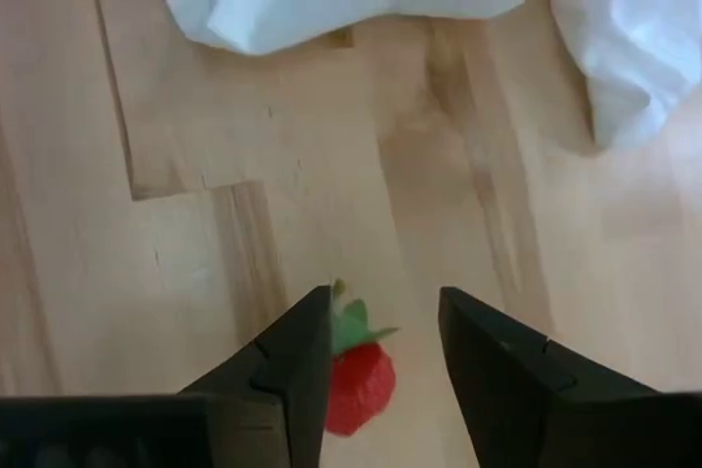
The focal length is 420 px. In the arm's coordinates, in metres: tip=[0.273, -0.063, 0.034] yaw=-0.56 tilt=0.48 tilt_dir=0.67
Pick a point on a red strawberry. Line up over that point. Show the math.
Red strawberry: pixel (359, 382)
Going straight down, the gripper lands at: (364, 295)
Offset right in the picture ≈ -0.004 m
Offset up in the picture ≈ -0.029 m
Picture right, in the arm's axes = (cos(yaw), sin(yaw)) = (cos(-0.56), sin(-0.56)) = (0.847, -0.531)
Picture up, in the arm's axes = (-sin(yaw), cos(yaw)) = (0.531, 0.847)
Move = offset right × picture right + offset up × picture up = -0.004 × (0.847, -0.531) + (-0.029) × (0.531, 0.847) = (-0.019, -0.022) m
New position = tip + move = (0.273, -0.063) + (-0.019, -0.022) = (0.254, -0.085) m
Distance to move = √((-0.019)² + (-0.022)²) = 0.029 m
Lined up already (within 0.02 m)? 0.029 ≥ 0.02, so no
